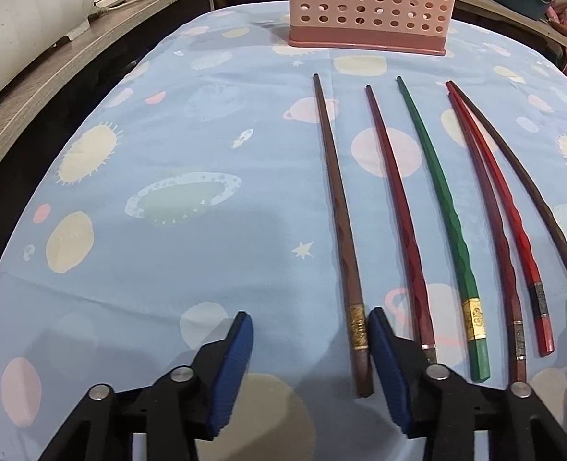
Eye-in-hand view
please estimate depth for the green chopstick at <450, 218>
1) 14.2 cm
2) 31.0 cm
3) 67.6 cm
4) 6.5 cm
1)
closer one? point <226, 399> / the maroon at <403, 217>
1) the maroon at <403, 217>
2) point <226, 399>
2)
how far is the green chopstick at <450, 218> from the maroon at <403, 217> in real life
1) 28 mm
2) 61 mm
1)
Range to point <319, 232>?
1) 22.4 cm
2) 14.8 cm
2)
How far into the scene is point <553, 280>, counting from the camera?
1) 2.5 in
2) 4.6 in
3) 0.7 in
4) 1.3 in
2)
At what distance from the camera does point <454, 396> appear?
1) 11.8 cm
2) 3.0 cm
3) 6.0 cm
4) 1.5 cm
3)
